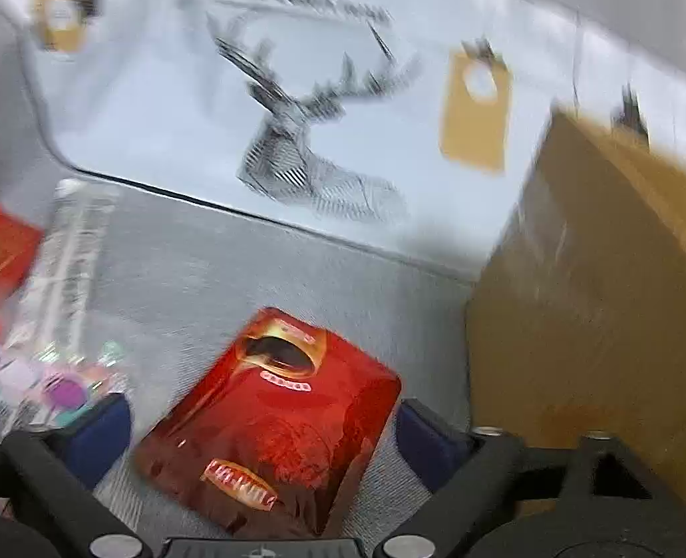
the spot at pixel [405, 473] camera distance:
7.7 in
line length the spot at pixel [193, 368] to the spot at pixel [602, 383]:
6.5 in
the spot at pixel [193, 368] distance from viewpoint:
8.2 in
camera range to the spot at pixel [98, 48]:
12.3 in
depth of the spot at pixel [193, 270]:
10.3 in
